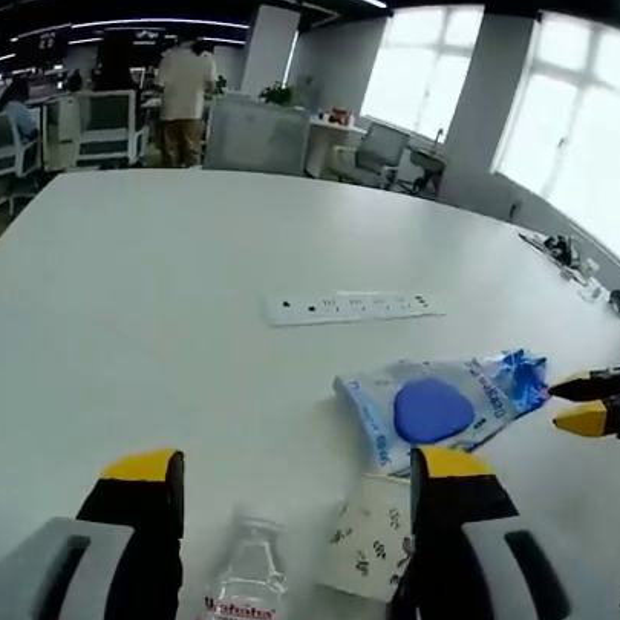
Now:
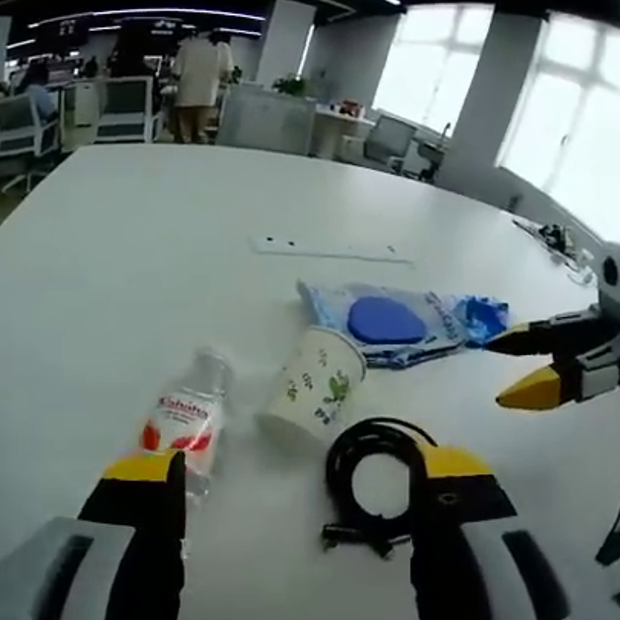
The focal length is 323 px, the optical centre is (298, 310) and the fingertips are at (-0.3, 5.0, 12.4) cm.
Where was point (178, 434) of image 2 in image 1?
out of view
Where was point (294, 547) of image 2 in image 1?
out of view
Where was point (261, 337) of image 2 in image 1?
[297, 457]
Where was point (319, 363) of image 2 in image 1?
[390, 526]
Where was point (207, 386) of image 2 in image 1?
[260, 571]
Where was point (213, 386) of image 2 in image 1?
[267, 570]
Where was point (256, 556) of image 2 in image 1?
out of view
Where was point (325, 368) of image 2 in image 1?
[397, 530]
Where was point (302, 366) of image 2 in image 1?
[371, 532]
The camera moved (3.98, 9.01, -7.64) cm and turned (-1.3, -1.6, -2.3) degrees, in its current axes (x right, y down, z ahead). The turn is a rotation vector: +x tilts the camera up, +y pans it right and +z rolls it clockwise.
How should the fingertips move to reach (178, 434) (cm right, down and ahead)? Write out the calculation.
In image 1: out of view, so can't triangulate
Depth ≈ 17.5 cm
Right of the camera ≈ -7.2 cm
Down from the camera ≈ 7.4 cm
From the fingertips = (right, down, depth) - fingertips = (-7.2, 7.4, 17.5) - (-0.3, 5.0, 12.4) = (-6.9, 2.4, 5.1) cm
Is that point where the fingertips would close? no
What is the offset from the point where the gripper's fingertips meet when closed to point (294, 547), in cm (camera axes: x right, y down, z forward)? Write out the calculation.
In image 1: out of view, so can't triangulate
Depth ≈ 18.2 cm
Right of the camera ≈ -0.2 cm
Down from the camera ≈ 16.6 cm
From the fingertips = (right, down, depth) - fingertips = (-0.2, 16.6, 18.2) - (-0.3, 5.0, 12.4) = (0.1, 11.6, 5.8) cm
Is that point where the fingertips would close? no
